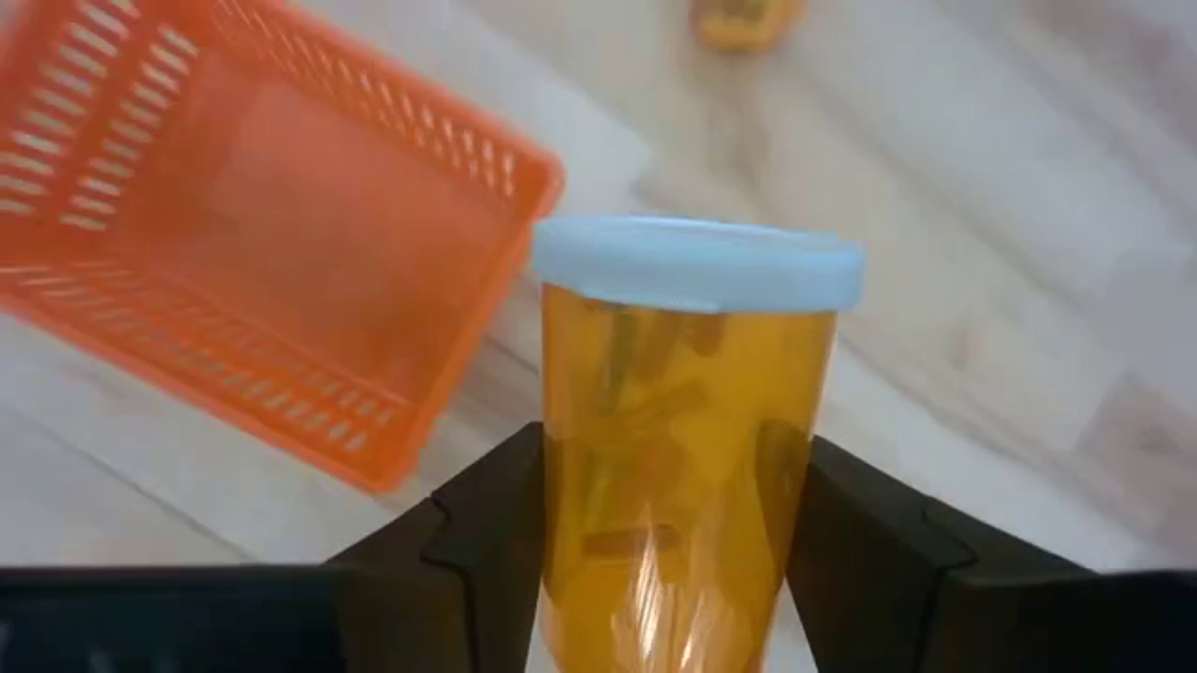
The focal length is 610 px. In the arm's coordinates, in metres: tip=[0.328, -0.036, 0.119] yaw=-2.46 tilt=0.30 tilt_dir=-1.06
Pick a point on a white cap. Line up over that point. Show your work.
White cap: at (663, 262)
Going straight down, the gripper lands at: (658, 444)
Error right in the image ≈ -0.005 m
Error up in the image ≈ 0.030 m
Image right, in the arm's axes = (cos(yaw), sin(yaw)) = (cos(-2.46), sin(-2.46)) = (-0.777, -0.630)
Image up, in the arm's axes = (-sin(yaw), cos(yaw)) = (0.630, -0.777)
Move = error right · image right + error up · image up = -0.005 · (-0.777, -0.630) + 0.030 · (0.630, -0.777) = (0.023, -0.020) m
Target = tip + move = (0.328, -0.036) + (0.023, -0.020) = (0.351, -0.056) m
Length of the move = √(0.023² + (-0.020)²) = 0.030 m
Lined up before moving (within 0.02 m)? 0.030 ≥ 0.02, so no
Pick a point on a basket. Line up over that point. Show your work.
Basket: at (272, 208)
Going straight down, the gripper lands at: (658, 444)
Error right in the image ≈ -0.126 m
Error up in the image ≈ 0.060 m
Image right, in the arm's axes = (cos(yaw), sin(yaw)) = (cos(-2.46), sin(-2.46)) = (-0.777, -0.630)
Image up, in the arm's axes = (-sin(yaw), cos(yaw)) = (0.630, -0.777)
Move = error right · image right + error up · image up = -0.126 · (-0.777, -0.630) + 0.060 · (0.630, -0.777) = (0.136, 0.033) m
Target = tip + move = (0.328, -0.036) + (0.136, 0.033) = (0.464, -0.003) m
Length of the move = √(0.136² + 0.033²) = 0.140 m
Lined up before moving (within 0.02 m)? 0.140 ≥ 0.02, so no
